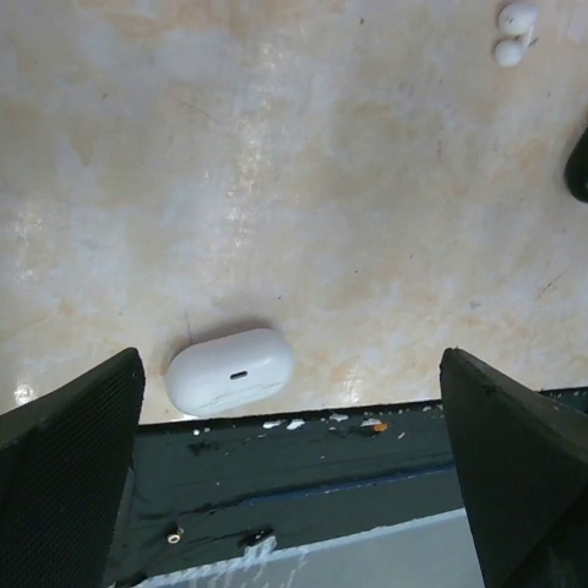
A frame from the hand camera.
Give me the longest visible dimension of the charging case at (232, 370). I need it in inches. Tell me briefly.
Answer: About 2.6 in.
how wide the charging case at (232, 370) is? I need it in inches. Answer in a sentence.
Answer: I'd estimate 1.4 in.
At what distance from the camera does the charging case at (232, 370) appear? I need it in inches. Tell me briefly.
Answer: Close to 10.2 in.
